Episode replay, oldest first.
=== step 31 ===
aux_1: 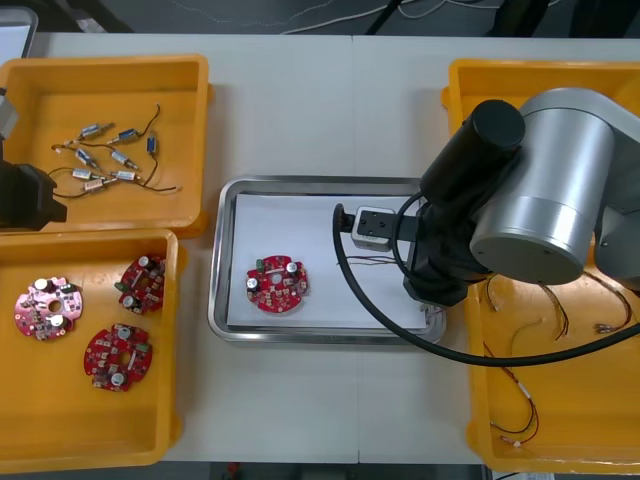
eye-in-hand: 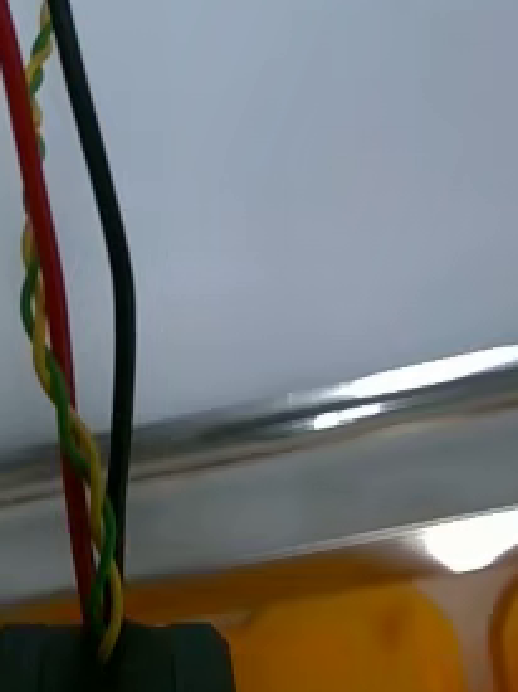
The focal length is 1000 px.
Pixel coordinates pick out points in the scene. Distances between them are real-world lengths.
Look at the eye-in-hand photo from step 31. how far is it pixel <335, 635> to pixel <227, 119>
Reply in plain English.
The segment joining pixel <335, 635> and pixel <227, 119> has a length of 112 millimetres.
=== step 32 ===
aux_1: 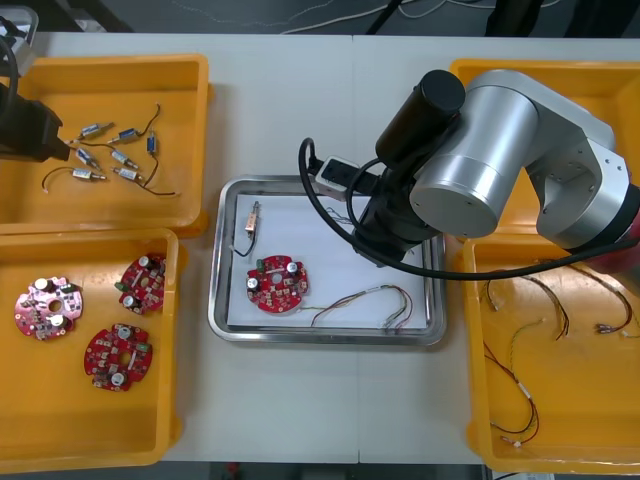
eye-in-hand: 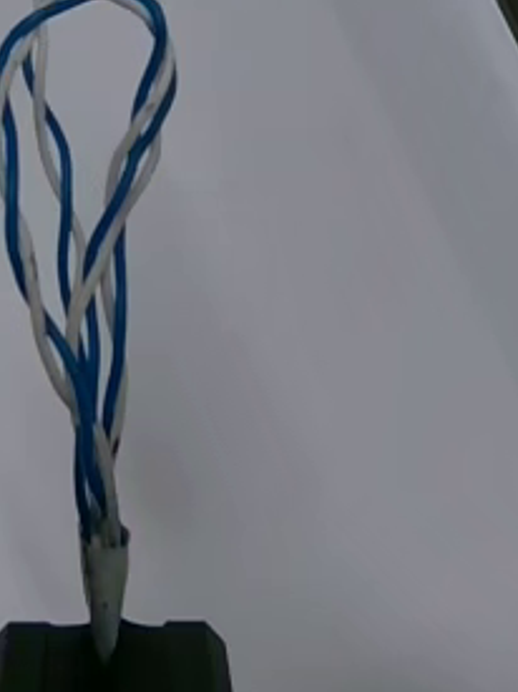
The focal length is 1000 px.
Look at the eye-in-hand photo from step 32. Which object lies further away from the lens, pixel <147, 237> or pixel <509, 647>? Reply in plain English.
Of the two, pixel <147, 237> and pixel <509, 647>, the farther is pixel <509, 647>.
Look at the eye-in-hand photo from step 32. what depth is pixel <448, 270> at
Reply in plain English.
In camera coordinates, pixel <448, 270> has a depth of 181 millimetres.
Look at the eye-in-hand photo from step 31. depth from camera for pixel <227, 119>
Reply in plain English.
The camera depth at pixel <227, 119> is 190 millimetres.
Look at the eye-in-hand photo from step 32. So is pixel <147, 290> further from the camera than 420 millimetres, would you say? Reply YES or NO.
NO
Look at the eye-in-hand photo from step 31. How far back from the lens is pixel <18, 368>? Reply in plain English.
Pixel <18, 368> has a depth from the camera of 208 millimetres.
